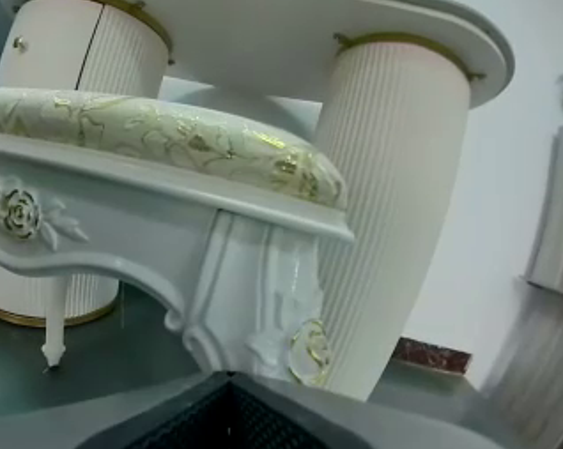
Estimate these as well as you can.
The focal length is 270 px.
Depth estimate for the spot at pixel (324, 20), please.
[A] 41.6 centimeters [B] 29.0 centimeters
[A]
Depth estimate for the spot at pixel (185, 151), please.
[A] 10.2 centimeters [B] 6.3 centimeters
[A]
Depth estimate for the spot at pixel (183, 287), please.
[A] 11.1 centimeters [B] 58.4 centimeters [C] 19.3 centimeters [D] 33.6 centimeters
[A]
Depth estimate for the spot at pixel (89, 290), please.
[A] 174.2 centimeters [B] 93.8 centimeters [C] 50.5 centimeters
[C]
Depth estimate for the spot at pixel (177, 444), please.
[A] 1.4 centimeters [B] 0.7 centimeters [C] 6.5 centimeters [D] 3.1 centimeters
[C]
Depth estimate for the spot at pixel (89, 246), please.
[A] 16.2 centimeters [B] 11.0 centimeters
[B]
